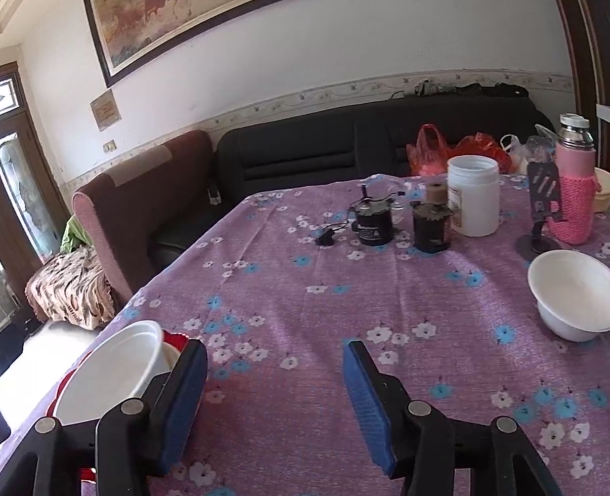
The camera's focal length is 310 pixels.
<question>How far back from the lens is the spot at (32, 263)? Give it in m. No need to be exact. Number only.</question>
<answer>2.20</answer>
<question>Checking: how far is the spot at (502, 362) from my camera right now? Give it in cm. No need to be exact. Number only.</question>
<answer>24</answer>
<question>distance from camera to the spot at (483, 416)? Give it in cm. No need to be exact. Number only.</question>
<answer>20</answer>
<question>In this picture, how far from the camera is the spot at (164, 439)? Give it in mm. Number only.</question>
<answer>61</answer>
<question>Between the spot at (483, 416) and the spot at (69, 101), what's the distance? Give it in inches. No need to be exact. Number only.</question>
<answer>131</answer>
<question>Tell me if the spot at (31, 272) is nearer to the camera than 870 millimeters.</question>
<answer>no</answer>
